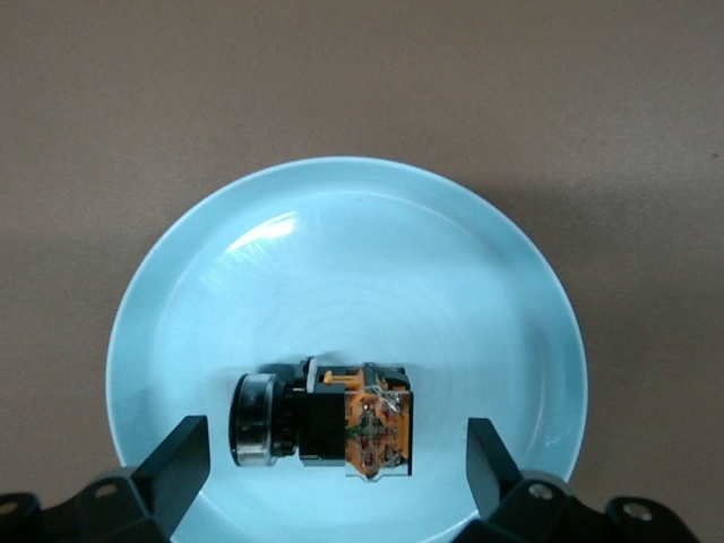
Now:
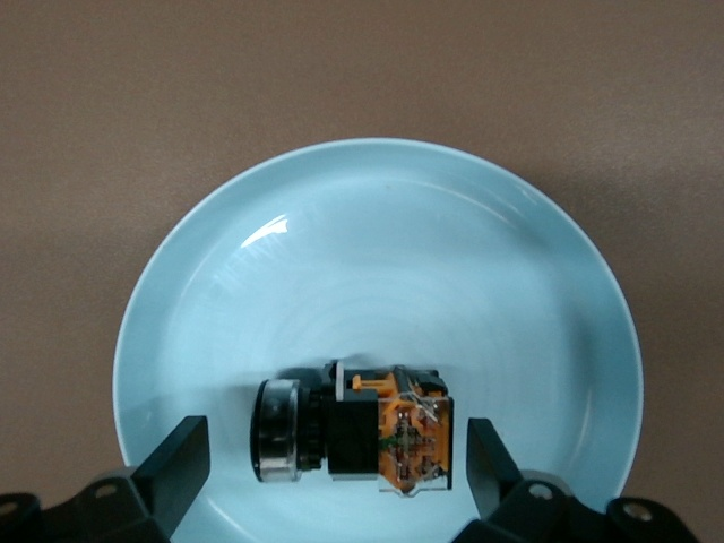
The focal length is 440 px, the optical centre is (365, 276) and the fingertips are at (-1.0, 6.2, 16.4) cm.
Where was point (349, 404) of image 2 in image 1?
[319, 396]
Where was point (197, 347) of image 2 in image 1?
[184, 343]
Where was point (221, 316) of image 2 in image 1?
[207, 314]
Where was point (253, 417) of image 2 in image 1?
[232, 407]
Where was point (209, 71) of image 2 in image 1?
[199, 92]
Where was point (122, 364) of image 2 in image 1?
[115, 358]
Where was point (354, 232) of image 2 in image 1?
[329, 240]
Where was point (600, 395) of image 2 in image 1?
[551, 393]
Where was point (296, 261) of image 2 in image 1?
[277, 266]
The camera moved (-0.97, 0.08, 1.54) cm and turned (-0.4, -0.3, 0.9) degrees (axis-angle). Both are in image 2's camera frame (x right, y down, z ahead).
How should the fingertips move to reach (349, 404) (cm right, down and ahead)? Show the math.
In image 1: (319, 396)
Lens distortion: small
Without the rotation = (319, 396) rotated by (0.4, 0.3, -0.9) degrees = (323, 393)
Disparity in x = 323 - 349 = -26 px
Pixels from centre = 323 - 365 = -42 px
Depth = (focal length * move right - pixels from centre * move ahead) / disparity = (440 * (-0.97) - (-42) * 1.54) / (-26) = (-426.8 - (-64.68)) / (-26) = -362.12 / (-26) = 13.9 cm
Right of the camera = (x - centre x) * depth / focal length = (349 - 365) * 13.9 / 440 = -0.5 cm
Down from the camera = (y - centre y) * depth / focal length = (404 - 276) * 13.9 / 440 = 4.0 cm
From the fingertips = (right, down, depth) - fingertips = (-0.5, 4.0, 13.9) - (-1.0, 6.2, 16.4) = (0.5, -2.2, -2.5) cm
Is that point where the fingertips would close? no
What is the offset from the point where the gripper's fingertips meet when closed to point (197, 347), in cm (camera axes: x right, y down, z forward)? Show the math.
In image 1: (184, 343)
Lens distortion: small
Without the rotation = (184, 343) rotated by (0.4, 0.3, -0.9) degrees = (188, 343)
Disparity in x = 188 - 197 = -9 px, too small to triangulate
Depth by eye: about 16.3 cm
Right of the camera = (x - centre x) * depth / focal length = (197 - 365) * 16.3 / 440 = -6.2 cm
Down from the camera = (y - centre y) * depth / focal length = (347 - 276) * 16.3 / 440 = 2.6 cm
From the fingertips = (right, down, depth) - fingertips = (-6.2, 2.6, 16.3) - (-1.0, 6.2, 16.4) = (-5.2, -3.6, -0.1) cm
Is that point where the fingertips would close? no
